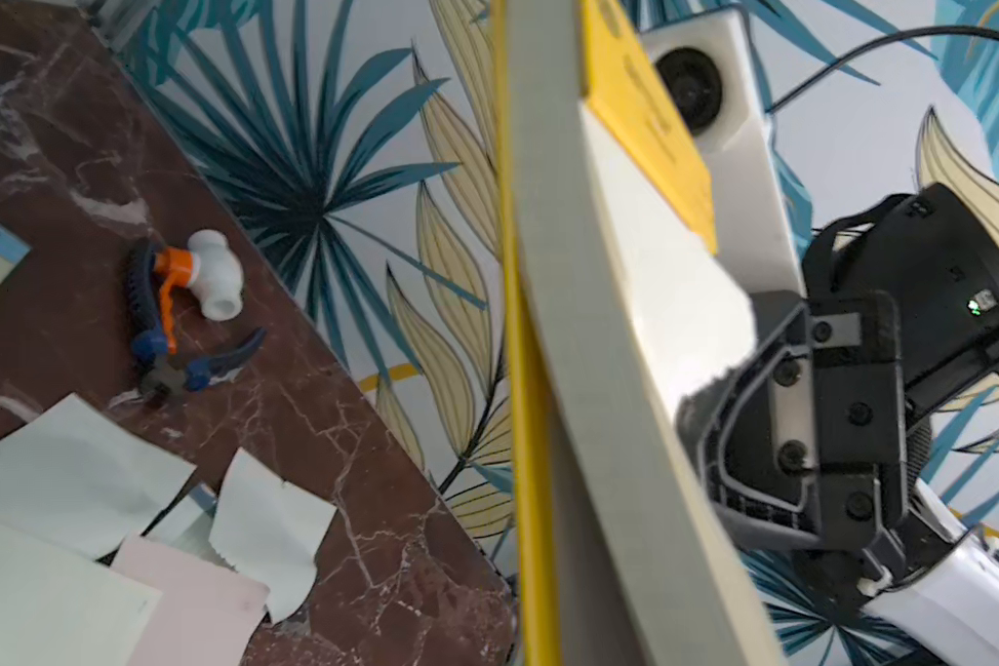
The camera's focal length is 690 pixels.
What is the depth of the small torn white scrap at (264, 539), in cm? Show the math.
Actual size ~ 8.7 cm
Opposite edges: (215, 510), (316, 570)
Apparent size = sqrt((316 - 215)**2 + (570 - 510)**2) = 117 px
Distance from the camera = focal length * actual size / apparent size = 690 * 8.7 / 117 = 51.3 cm
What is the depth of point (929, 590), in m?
0.32
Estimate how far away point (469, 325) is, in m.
0.75
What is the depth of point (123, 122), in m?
0.62
